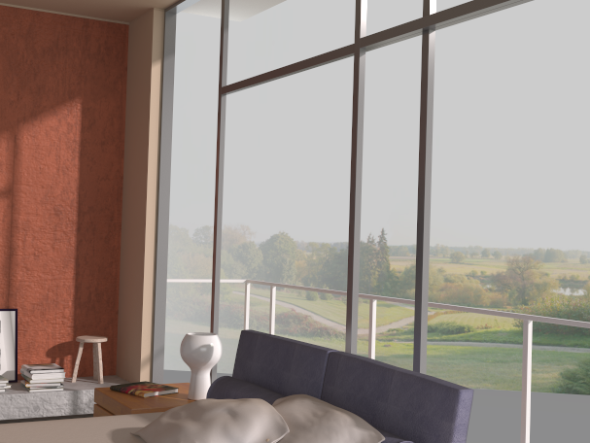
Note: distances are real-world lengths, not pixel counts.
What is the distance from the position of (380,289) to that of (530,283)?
3885mm

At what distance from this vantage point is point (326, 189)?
922 inches

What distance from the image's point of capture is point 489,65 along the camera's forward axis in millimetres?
22739

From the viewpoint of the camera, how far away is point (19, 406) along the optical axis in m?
6.07

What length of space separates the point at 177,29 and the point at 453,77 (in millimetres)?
7812

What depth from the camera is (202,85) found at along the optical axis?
79.0 feet

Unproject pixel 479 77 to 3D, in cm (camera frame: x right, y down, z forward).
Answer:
(488, -382, 2278)

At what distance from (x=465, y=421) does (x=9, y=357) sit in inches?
179

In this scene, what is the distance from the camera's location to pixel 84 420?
3925 millimetres

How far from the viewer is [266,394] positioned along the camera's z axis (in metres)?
3.73

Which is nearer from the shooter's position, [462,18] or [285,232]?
[462,18]

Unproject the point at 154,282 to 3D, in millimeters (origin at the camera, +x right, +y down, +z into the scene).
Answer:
(-1074, 463, 6569)

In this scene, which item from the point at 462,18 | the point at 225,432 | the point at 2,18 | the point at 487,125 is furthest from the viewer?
the point at 487,125

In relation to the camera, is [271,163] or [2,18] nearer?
[2,18]

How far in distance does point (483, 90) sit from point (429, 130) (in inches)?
774

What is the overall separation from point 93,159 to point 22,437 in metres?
3.68

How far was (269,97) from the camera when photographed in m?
23.8

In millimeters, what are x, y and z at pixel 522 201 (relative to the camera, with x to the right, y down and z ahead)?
(5933, -520, 22506)

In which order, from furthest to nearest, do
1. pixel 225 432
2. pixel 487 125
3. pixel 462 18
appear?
pixel 487 125
pixel 462 18
pixel 225 432

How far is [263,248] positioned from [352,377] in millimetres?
20280

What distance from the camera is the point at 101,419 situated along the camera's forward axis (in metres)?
3.96

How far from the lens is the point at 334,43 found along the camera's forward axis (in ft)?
77.0

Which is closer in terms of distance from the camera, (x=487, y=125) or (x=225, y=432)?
(x=225, y=432)
